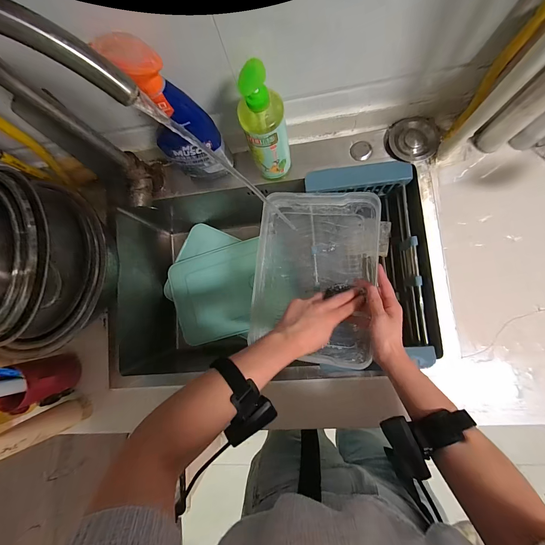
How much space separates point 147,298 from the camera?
643 mm

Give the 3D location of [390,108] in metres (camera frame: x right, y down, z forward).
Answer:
(0.206, -0.286, 0.469)

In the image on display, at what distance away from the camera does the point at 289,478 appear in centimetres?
40.8

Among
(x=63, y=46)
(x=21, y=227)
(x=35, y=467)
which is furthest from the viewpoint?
(x=35, y=467)

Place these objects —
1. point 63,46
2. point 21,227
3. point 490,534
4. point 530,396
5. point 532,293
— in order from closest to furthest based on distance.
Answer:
point 63,46, point 490,534, point 21,227, point 530,396, point 532,293

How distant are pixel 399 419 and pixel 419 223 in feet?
1.08

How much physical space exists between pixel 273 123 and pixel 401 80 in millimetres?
213

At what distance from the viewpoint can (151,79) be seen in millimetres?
323

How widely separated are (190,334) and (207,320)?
0.05 meters

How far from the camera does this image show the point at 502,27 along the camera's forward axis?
0.35 metres

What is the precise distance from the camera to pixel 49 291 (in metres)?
0.39

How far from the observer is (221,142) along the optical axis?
46.1 centimetres

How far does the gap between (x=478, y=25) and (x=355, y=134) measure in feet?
0.69

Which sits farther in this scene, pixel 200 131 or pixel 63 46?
pixel 200 131

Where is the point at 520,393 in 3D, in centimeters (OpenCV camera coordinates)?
(40.2, 19.7, 43.7)

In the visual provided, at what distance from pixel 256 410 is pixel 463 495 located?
0.839 feet

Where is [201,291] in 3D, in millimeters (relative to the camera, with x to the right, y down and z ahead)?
(-183, 48, 691)

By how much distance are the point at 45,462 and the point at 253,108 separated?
2.961 feet

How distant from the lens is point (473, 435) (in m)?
0.32

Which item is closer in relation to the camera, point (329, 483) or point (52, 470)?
point (329, 483)

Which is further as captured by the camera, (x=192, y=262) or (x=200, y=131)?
(x=192, y=262)

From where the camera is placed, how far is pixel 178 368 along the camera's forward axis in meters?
0.69

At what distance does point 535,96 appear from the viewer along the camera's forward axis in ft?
1.19
